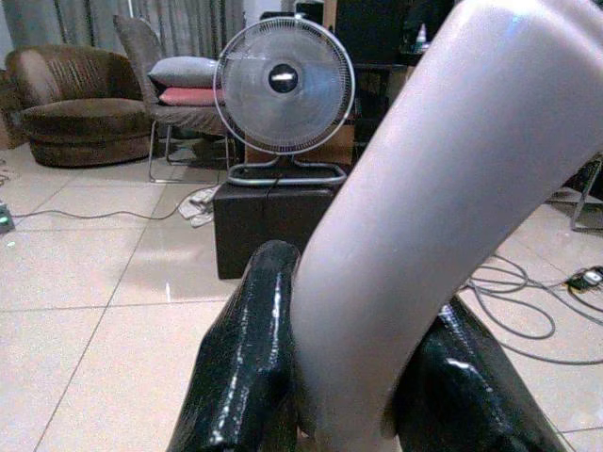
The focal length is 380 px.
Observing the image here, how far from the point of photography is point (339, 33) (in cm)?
120.4

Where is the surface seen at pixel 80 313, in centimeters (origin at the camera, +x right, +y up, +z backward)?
(-58.5, -23.4, -99.9)

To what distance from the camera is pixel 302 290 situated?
6.1cm

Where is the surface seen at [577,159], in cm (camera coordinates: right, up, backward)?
(4.5, 1.1, -6.1)

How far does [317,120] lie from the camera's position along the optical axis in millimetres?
1103

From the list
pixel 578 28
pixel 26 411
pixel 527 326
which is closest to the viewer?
pixel 578 28

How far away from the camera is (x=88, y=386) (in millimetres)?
816

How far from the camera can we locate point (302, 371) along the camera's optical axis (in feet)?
0.20

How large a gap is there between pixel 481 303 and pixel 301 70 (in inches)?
33.63

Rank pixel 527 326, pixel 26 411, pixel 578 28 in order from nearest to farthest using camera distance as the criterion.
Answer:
pixel 578 28 → pixel 26 411 → pixel 527 326

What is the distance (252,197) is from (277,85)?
32.8 centimetres

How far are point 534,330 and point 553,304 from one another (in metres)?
0.16

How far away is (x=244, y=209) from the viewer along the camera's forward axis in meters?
1.07

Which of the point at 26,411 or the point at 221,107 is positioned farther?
the point at 221,107

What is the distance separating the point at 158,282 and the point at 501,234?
45.89 inches

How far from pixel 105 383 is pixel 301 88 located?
89.3cm

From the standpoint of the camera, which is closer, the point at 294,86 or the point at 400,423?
the point at 400,423

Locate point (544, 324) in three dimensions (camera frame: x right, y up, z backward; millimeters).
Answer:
(661, -271, -1030)

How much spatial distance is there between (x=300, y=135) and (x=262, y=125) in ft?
0.37

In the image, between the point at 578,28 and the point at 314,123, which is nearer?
the point at 578,28

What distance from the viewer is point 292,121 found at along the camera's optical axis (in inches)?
43.28

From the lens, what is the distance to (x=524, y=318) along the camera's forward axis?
3.445 feet

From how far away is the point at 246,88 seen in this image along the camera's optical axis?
108.9 centimetres
